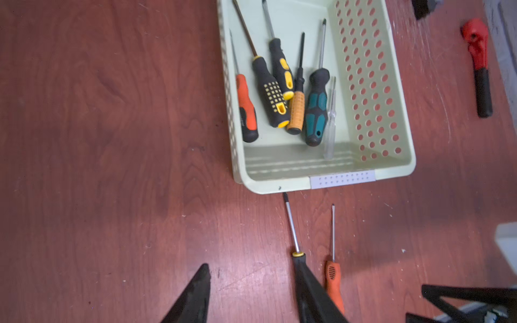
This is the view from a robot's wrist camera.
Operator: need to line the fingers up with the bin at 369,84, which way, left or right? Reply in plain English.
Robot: The answer is right.
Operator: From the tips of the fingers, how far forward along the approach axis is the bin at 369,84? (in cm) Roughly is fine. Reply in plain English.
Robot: Roughly 22cm ahead of the tips.
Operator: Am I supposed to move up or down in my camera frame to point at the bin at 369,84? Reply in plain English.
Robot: Nudge it up.
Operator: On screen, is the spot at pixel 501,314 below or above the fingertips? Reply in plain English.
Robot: In the photo, the spot at pixel 501,314 is below the fingertips.
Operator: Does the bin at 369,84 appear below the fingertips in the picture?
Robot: No.
